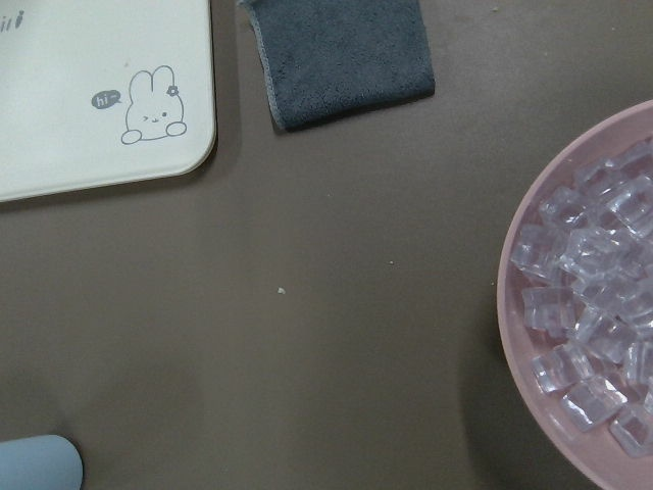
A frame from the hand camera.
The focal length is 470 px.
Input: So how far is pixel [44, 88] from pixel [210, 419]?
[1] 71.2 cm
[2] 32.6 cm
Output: [2] 32.6 cm
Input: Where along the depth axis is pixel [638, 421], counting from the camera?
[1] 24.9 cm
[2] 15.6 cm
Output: [1] 24.9 cm
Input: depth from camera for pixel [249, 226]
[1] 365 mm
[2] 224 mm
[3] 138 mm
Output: [1] 365 mm
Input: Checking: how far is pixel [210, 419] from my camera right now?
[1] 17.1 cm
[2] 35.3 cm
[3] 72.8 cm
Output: [2] 35.3 cm
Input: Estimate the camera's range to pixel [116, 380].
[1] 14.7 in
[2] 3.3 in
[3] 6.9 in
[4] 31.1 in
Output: [1] 14.7 in
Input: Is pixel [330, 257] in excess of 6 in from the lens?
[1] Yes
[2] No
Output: [1] Yes
